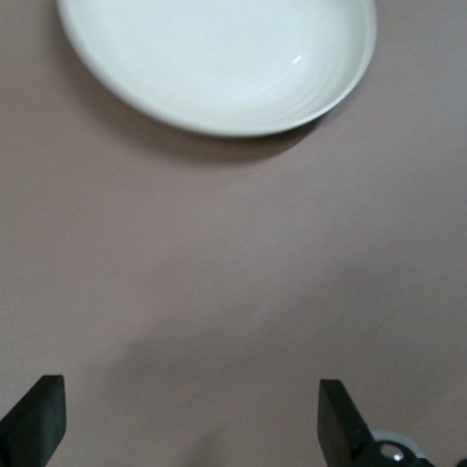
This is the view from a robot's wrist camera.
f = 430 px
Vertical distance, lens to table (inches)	9.4
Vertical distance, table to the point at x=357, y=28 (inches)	0.9
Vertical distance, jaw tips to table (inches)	2.5
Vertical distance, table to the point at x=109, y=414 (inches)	0.0
